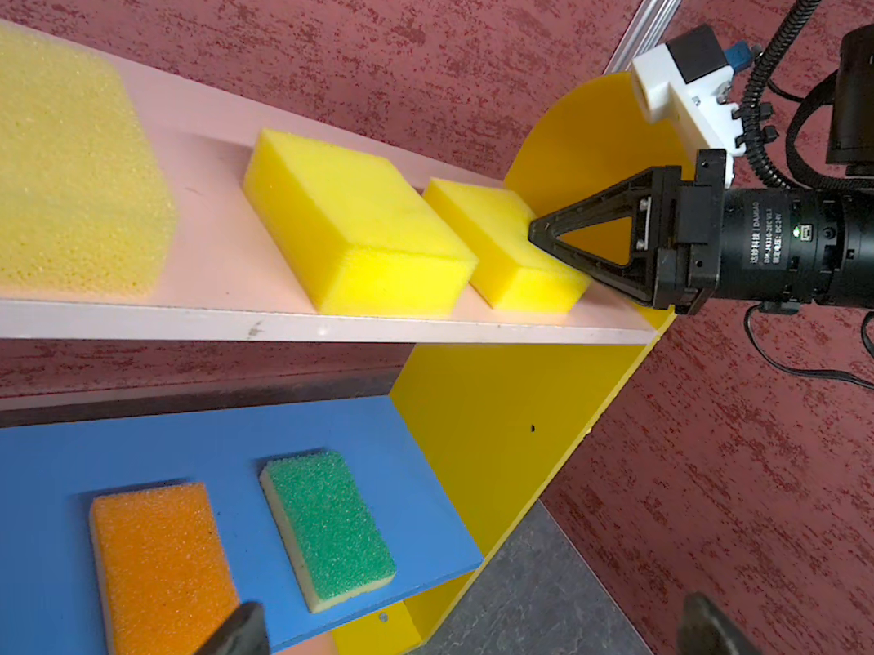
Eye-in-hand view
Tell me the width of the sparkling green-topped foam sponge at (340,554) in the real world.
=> I'd put it at 2.7 in.
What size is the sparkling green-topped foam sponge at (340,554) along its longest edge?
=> About 4.6 in.
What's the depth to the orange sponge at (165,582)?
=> I'd say 13.6 in.
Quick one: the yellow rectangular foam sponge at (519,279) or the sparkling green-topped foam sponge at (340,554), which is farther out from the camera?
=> My answer is the sparkling green-topped foam sponge.
